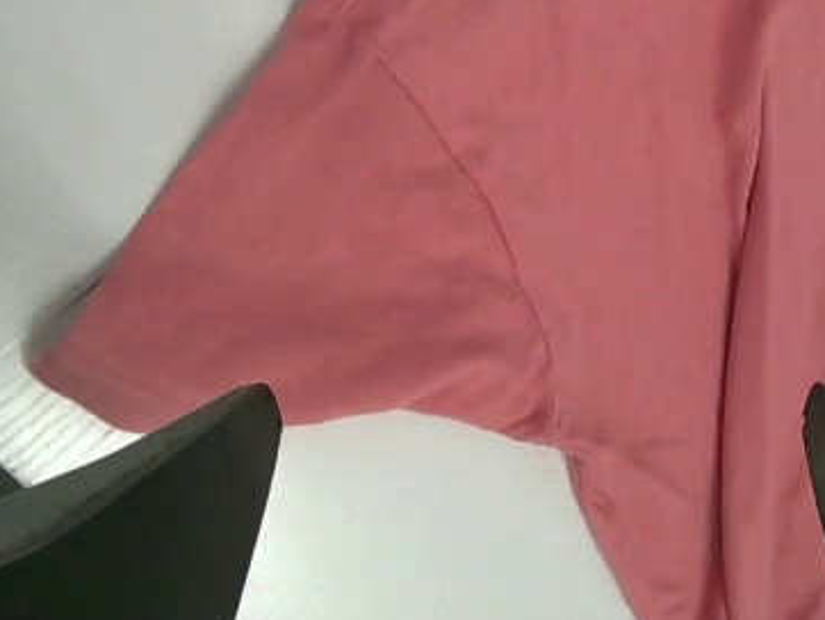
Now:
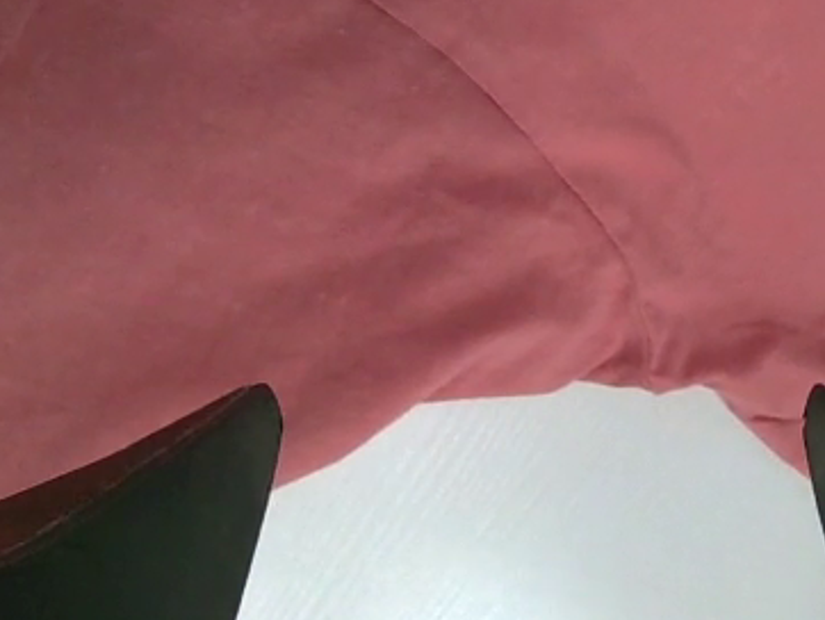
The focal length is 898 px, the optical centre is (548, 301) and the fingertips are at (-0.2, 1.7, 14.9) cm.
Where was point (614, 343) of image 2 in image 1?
[530, 404]
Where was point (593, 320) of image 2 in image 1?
[525, 380]
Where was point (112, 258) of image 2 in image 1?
[296, 249]
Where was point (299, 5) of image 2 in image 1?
[428, 152]
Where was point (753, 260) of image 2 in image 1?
[607, 377]
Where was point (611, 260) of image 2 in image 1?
[541, 343]
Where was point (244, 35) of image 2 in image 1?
[400, 157]
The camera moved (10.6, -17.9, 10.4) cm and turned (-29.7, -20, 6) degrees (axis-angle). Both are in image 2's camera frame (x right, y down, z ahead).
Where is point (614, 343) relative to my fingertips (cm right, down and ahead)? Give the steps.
Same point in image 1: (530, 404)
Lens distortion: small
Corrected for the turn = (530, 404) rotated by (29.7, 20, -6) degrees = (860, -114)
Shift in y = -114 - 343 = -457 px
Pixels from centre = -114 - 301 = -415 px
Depth = (focal length × move down - pixels from centre × move ahead) / shift = (898 × (-17.9) - (-415) × 10.4) / (-457) = (-16074.2 - (-4316)) / (-457) = -11758.2 / (-457) = 25.7 cm
Right of the camera = (x - centre x) × depth / focal length = (614 - 548) × 25.7 / 898 = 1.9 cm
Down from the camera = (y - centre y) × depth / focal length = (343 - 301) × 25.7 / 898 = 1.2 cm
From the fingertips = (right, down, depth) - fingertips = (1.9, 1.2, 25.7) - (-0.2, 1.7, 14.9) = (2.1, -0.5, 10.8) cm
Is that point where the fingertips would close? no
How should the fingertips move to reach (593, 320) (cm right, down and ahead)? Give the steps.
Same point in image 1: (525, 380)
Lens distortion: small
Corrected for the turn = (525, 380) rotated by (29.7, 20, -6) degrees = (853, -143)
Shift in y = -143 - 320 = -463 px
Pixels from centre = -143 - 301 = -444 px
Depth = (focal length × move down - pixels from centre × move ahead) / shift = (898 × (-17.9) - (-444) × 10.4) / (-463) = (-16074.2 - (-4617.6)) / (-463) = -11456.6 / (-463) = 24.7 cm
Right of the camera = (x - centre x) × depth / focal length = (593 - 548) × 24.7 / 898 = 1.2 cm
Down from the camera = (y - centre y) × depth / focal length = (320 - 301) × 24.7 / 898 = 0.5 cm
From the fingertips = (right, down, depth) - fingertips = (1.2, 0.5, 24.7) - (-0.2, 1.7, 14.9) = (1.4, -1.2, 9.8) cm
Is that point where the fingertips would close? no
